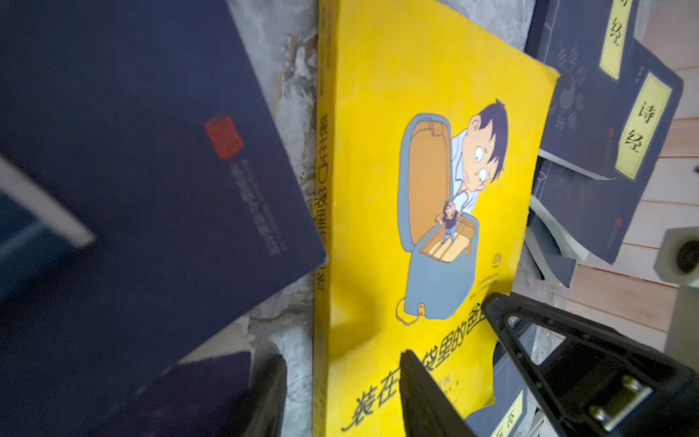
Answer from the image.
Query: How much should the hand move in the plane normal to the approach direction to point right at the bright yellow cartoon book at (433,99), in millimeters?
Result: 35 mm right, then 85 mm up
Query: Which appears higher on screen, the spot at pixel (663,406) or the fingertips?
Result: the fingertips
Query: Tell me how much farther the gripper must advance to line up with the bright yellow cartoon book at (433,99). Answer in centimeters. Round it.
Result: about 4 cm
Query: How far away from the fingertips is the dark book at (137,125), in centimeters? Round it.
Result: about 9 cm
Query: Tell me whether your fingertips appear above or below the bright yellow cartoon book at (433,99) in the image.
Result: below
